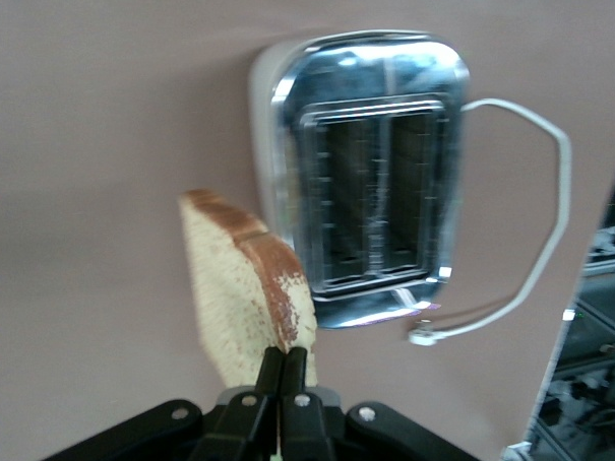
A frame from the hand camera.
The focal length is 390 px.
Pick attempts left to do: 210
Question: What's the extra depth of point (557,314) beyond the toaster at (366,166)? Reply in plain English.
Answer: 399mm farther.

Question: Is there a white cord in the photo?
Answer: Yes, there is a white cord.

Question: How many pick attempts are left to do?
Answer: There are 210 pick attempts left to do.

Question: Need depth of the bread at (241,297) from the camera. Reply in plain English.
Answer: I'd say 181mm.

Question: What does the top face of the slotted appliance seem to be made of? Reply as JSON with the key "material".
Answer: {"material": "metal"}

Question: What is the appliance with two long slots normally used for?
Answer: Toasting slices of bread.

